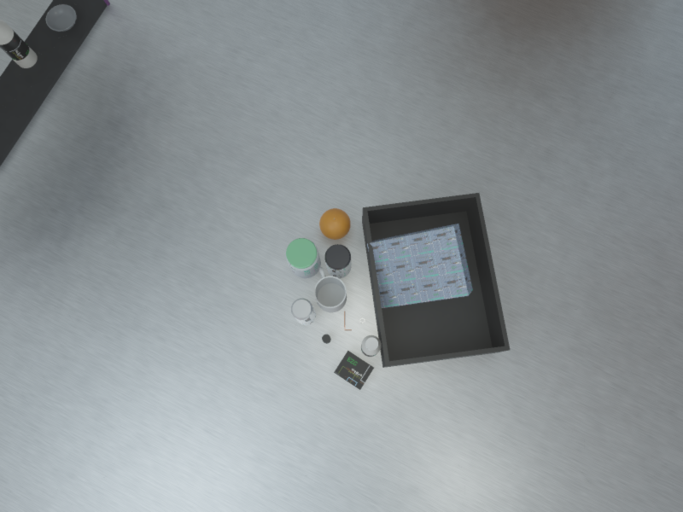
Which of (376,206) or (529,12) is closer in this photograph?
(376,206)

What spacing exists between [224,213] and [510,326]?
83.1 cm

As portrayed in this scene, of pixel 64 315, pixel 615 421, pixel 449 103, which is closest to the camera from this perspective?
pixel 615 421

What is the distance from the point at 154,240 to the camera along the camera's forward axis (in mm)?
1494

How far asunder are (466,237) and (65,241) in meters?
1.11

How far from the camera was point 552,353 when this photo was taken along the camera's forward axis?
1.40 metres

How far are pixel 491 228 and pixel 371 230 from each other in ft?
1.07

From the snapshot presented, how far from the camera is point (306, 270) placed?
4.474 ft

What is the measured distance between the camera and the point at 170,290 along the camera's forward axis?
146.1 centimetres

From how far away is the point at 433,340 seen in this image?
1.41 metres

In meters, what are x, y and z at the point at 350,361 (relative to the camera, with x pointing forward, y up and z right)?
(1.380, -0.269, 0.023)

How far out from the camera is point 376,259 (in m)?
1.36

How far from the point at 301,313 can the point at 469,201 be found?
525 mm

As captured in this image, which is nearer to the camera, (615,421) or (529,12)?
(615,421)

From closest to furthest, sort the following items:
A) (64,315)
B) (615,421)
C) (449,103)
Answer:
(615,421) < (64,315) < (449,103)

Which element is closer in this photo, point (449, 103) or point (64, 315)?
point (64, 315)

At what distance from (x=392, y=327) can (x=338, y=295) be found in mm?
165

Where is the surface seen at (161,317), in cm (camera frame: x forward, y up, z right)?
(144.5, -16.3, -48.0)

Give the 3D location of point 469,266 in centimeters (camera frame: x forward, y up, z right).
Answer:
(145.7, -2.9, 34.6)

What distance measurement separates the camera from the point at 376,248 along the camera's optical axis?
135.2cm

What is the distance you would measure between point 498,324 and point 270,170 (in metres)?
0.75

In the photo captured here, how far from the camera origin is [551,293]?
1.44m

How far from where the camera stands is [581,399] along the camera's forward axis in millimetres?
1376
